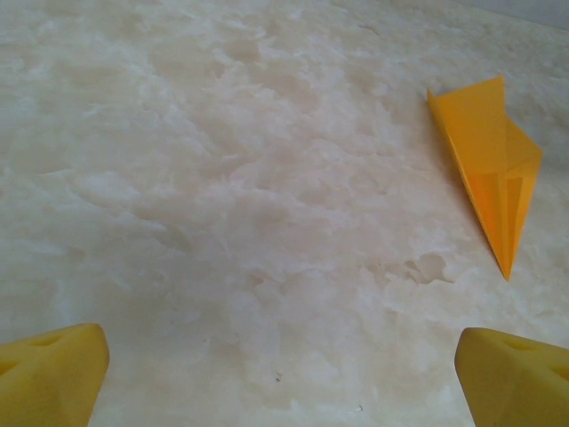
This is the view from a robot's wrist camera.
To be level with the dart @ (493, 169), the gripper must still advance 0.24 meters.
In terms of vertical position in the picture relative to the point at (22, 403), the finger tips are further up.
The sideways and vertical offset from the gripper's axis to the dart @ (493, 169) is 0.20 meters to the right and 0.03 meters down.
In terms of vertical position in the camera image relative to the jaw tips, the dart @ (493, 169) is further up.
